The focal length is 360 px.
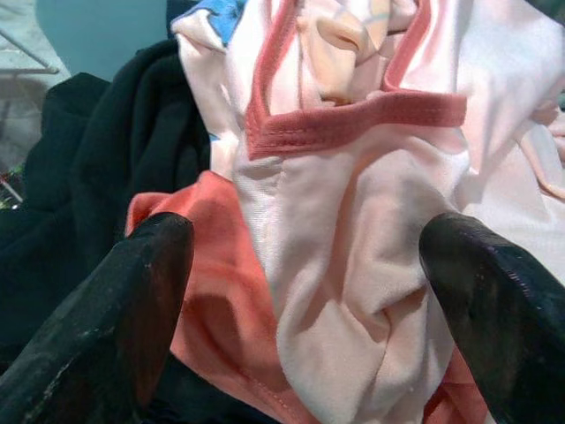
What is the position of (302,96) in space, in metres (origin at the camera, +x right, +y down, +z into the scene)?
(0.007, -0.047, 0.143)

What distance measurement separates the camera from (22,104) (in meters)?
0.92

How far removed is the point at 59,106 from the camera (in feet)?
0.65

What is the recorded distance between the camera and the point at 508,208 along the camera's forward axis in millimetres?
172

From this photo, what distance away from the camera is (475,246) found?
0.257 feet

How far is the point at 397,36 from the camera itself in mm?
171

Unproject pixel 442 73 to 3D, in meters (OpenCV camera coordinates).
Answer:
(0.072, -0.064, 0.162)

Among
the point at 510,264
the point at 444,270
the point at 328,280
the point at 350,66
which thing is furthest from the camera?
the point at 350,66

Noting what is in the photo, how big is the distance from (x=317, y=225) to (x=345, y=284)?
22 mm

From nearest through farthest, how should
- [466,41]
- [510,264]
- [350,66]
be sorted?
[510,264] → [350,66] → [466,41]

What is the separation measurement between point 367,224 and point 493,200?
0.10 m

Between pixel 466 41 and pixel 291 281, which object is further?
pixel 466 41

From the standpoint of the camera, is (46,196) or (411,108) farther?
(46,196)

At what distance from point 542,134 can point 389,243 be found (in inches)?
5.41

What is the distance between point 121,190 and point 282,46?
9.6 centimetres

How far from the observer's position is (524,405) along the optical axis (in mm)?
62

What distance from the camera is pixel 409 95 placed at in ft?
0.38

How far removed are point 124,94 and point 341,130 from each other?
119 millimetres

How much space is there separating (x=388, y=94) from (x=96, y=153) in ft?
0.43

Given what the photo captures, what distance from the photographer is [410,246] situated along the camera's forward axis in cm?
10.5

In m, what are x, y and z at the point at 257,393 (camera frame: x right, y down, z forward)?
(-0.009, 0.060, 0.119)

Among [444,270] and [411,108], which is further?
[411,108]

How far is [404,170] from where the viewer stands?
0.368 ft
